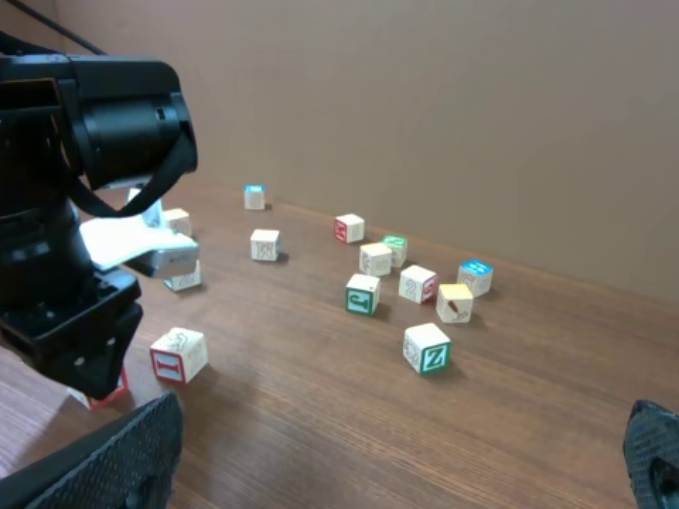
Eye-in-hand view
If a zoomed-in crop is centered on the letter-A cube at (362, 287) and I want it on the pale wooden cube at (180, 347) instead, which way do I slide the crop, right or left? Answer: left
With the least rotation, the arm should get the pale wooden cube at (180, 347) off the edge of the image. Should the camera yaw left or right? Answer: right
